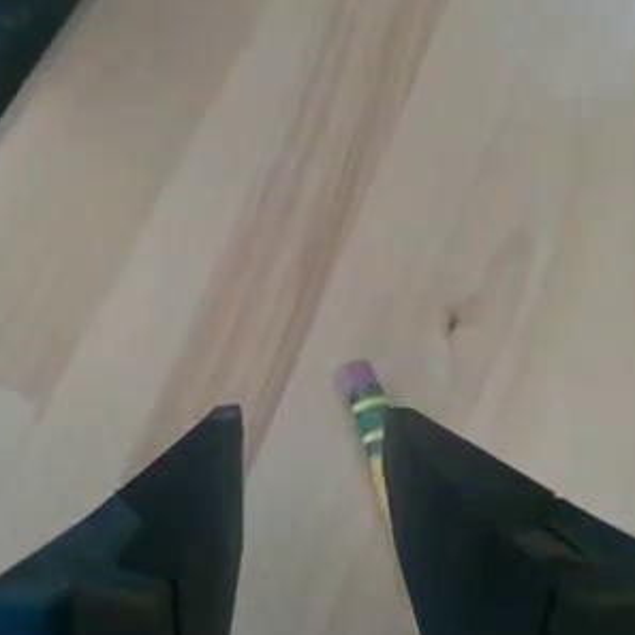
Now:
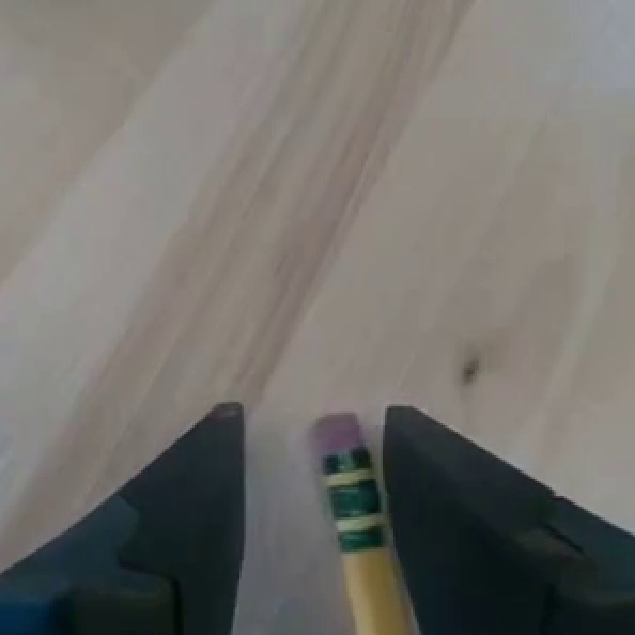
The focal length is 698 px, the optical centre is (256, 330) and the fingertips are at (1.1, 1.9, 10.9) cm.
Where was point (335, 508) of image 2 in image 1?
[360, 429]
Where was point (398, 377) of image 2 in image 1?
[399, 332]
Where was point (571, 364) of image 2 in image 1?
[529, 316]
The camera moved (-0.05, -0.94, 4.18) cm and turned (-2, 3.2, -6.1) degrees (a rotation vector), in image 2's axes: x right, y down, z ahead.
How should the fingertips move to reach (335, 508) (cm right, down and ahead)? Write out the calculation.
Same point in image 1: (360, 429)
Lens distortion: small
Without the rotation = (360, 429) rotated by (2, -3.2, 6.1) degrees = (310, 412)
Disparity in y = 412 - 508 = -96 px
Pixels from centre = 412 - 330 = 82 px
Depth = (focal length × move down - pixels from centre × move ahead) / disparity = (698 × (-0.94) - 82 × 4.18) / (-96) = (-656.12 - 342.76) / (-96) = -998.88 / (-96) = 10.4 cm
Right of the camera = (x - centre x) × depth / focal length = (335 - 256) × 10.4 / 698 = 1.2 cm
Down from the camera = (y - centre y) × depth / focal length = (508 - 330) × 10.4 / 698 = 2.7 cm
Offset = (right, down, depth) - fingertips = (1.2, 2.7, 10.4) - (1.1, 1.9, 10.9) = (0.1, 0.8, -0.5) cm
Between the fingers? yes
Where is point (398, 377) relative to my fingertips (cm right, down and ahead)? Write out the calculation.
Same point in image 1: (399, 332)
Lens distortion: small
Without the rotation = (399, 332) rotated by (2, -3.2, 6.1) degrees = (359, 321)
Disparity in y = 321 - 377 = -56 px
Pixels from centre = 321 - 330 = -9 px
Depth = (focal length × move down - pixels from centre × move ahead) / disparity = (698 × (-0.94) - (-9) × 4.18) / (-56) = (-656.12 - (-37.62)) / (-56) = -618.5 / (-56) = 11.0 cm
Right of the camera = (x - centre x) × depth / focal length = (398 - 256) × 11.0 / 698 = 2.2 cm
Down from the camera = (y - centre y) × depth / focal length = (377 - 330) × 11.0 / 698 = 0.7 cm
Offset = (right, down, depth) - fingertips = (2.2, 0.7, 11.0) - (1.1, 1.9, 10.9) = (1.1, -1.2, 0.1) cm
Between the fingers? maybe
